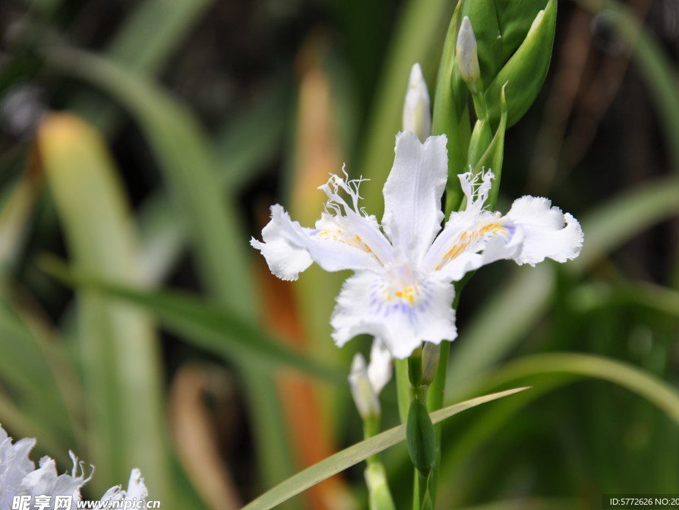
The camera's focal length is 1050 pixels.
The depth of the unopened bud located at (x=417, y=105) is 8.1 inches.
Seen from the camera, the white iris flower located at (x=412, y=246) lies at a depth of 7.0 inches.
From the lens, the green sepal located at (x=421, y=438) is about 6.6 inches away.
